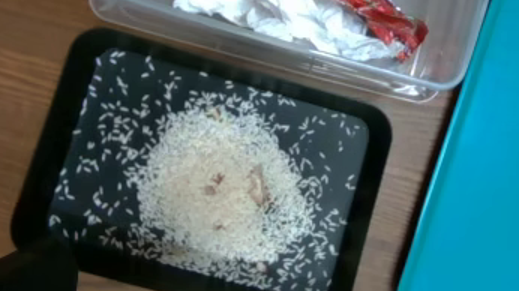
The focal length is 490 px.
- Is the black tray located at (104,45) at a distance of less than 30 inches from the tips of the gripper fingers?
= yes
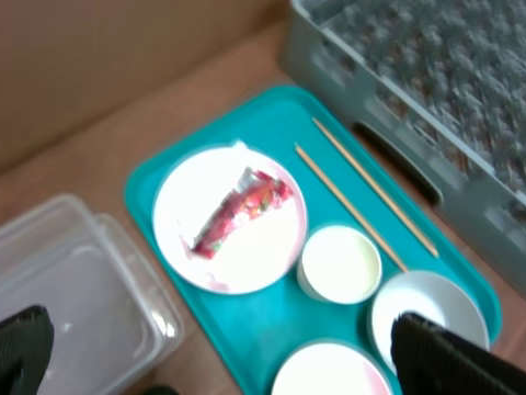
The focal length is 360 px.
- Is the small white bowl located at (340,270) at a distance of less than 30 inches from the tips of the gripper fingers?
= yes
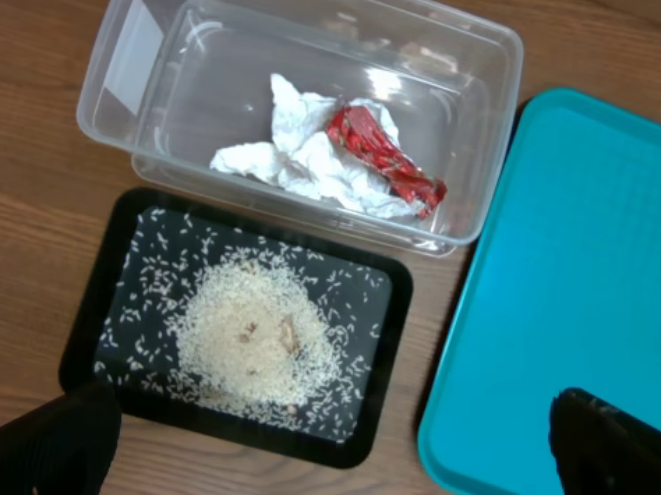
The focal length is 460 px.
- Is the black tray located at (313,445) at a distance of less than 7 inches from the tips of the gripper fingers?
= no
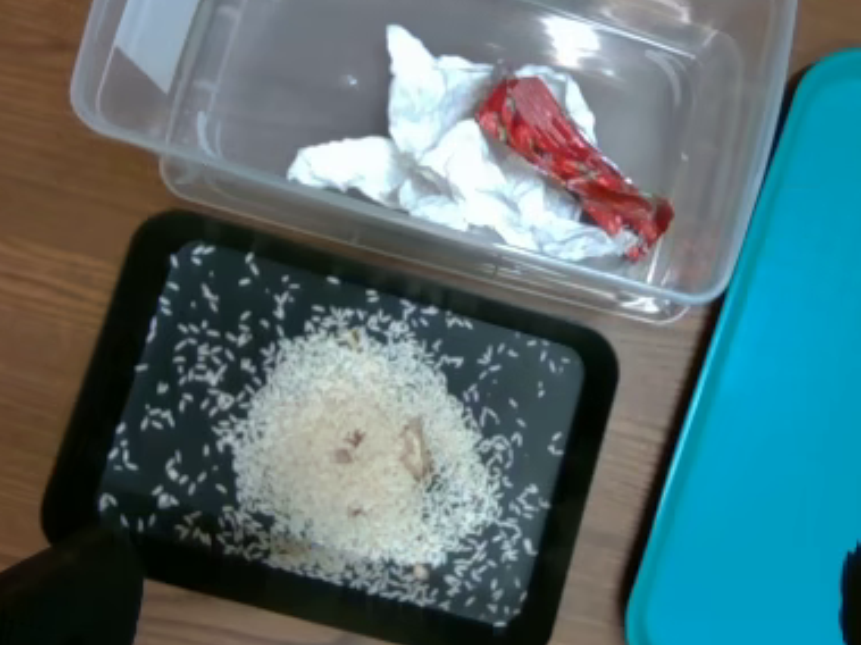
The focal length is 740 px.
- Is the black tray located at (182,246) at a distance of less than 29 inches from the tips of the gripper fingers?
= yes
